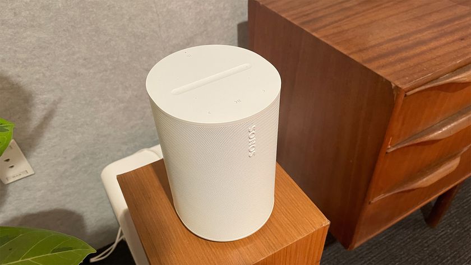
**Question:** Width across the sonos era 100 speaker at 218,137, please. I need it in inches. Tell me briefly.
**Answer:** About 4 in.

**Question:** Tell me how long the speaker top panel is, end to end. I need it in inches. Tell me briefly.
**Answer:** 5 in.

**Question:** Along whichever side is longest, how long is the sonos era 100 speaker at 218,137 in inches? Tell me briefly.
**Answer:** Best guess, 7 in.

